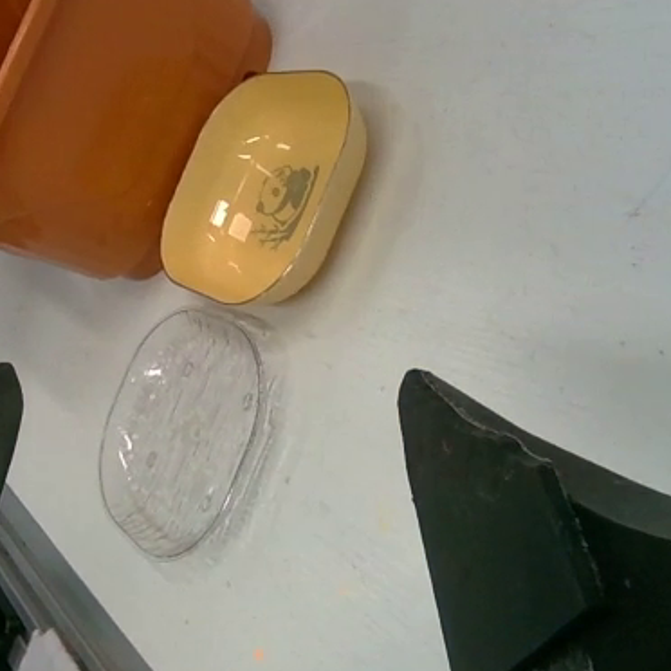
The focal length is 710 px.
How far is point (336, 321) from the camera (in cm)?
37.8
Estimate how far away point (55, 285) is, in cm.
66.1
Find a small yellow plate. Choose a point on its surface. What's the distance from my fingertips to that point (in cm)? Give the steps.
Where the fingertips would meet: pixel (208, 381), depth: about 14.9 cm
Small yellow plate: pixel (271, 174), depth: about 45.7 cm
Forward = object depth - fingertip depth = 45.7 - 14.9 = 30.8 cm
Right of the fingertips: about 2.7 cm
Down from the fingertips: about -10.0 cm
Straight-line distance = sqrt(forward^2 + right^2 + down^2) = sqrt(30.8^2 + 2.7^2 + (-10.0)^2) = 32.5 cm
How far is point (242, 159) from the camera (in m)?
0.47
